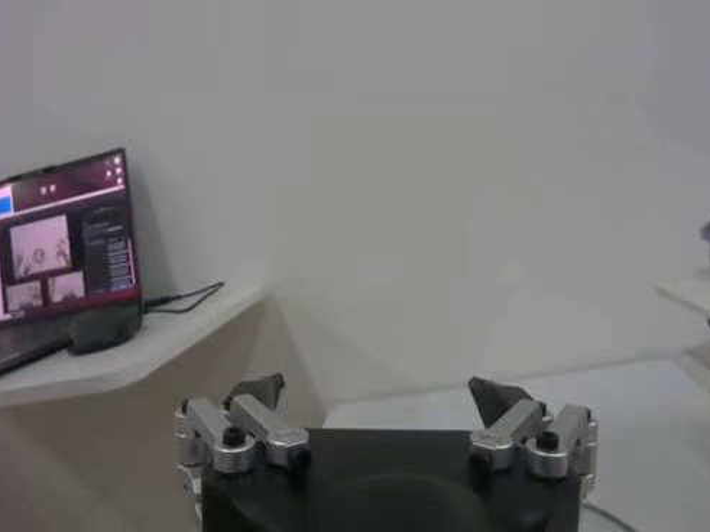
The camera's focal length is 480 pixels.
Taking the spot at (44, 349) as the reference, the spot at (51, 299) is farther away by 217 mm.
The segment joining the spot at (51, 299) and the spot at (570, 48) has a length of 843 mm.
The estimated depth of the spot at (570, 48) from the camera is 615 mm.
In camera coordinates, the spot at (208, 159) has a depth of 737 mm.
